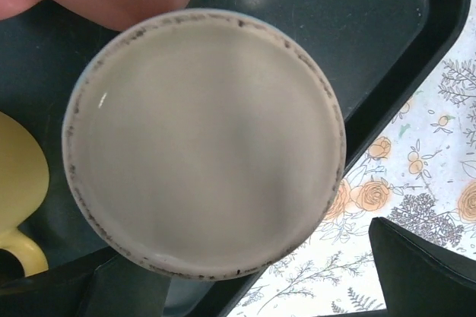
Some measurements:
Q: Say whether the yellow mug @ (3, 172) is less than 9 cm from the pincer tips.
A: No
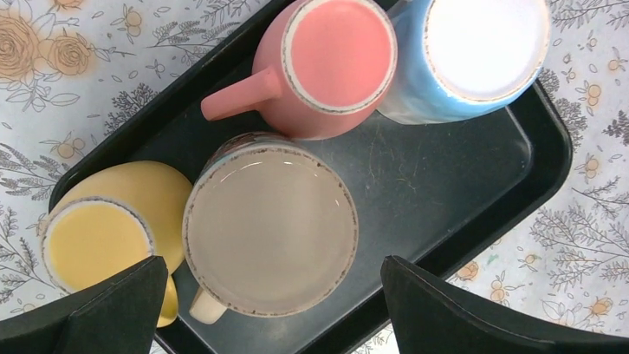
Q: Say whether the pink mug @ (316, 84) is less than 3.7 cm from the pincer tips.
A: No
